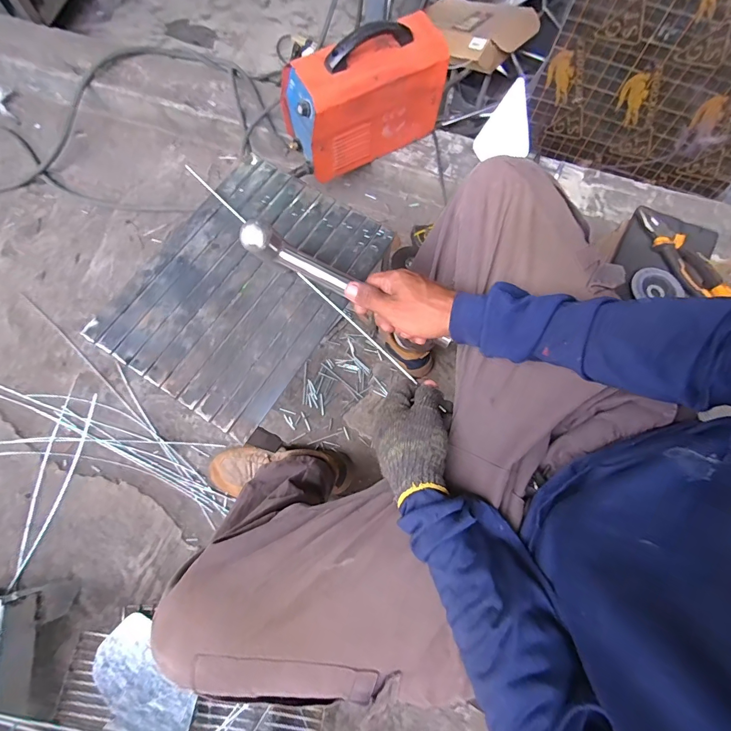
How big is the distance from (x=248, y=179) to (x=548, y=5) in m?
1.366

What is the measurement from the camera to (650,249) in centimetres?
63.9

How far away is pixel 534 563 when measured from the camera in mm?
339

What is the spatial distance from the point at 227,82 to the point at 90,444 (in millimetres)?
935

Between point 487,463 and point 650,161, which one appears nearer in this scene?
point 487,463

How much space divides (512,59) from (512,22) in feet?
0.425

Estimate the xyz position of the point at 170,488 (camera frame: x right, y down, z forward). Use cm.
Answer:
(-40.7, 25.6, 79.6)

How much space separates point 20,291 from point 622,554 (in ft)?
4.011

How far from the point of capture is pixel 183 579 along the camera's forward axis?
1.166 feet

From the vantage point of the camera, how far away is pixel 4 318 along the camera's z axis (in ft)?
2.920

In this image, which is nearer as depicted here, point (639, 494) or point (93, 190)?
point (639, 494)

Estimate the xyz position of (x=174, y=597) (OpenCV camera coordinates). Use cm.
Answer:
(-17.1, 20.8, 34.2)

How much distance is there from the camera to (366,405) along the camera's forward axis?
0.848 metres

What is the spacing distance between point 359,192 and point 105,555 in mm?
1004

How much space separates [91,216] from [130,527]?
0.764m

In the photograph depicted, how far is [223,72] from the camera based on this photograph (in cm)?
98.1

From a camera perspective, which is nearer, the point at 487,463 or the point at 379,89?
the point at 487,463

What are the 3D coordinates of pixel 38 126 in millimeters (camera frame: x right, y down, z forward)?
(-889, -651, 1038)

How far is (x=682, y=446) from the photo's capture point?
0.331 m

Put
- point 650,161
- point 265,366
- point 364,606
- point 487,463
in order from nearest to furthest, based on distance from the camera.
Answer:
point 364,606 → point 487,463 → point 265,366 → point 650,161

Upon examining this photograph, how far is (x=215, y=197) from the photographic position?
1.766 ft

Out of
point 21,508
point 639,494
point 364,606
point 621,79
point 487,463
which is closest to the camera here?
point 639,494

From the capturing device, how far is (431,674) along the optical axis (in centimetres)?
34.5
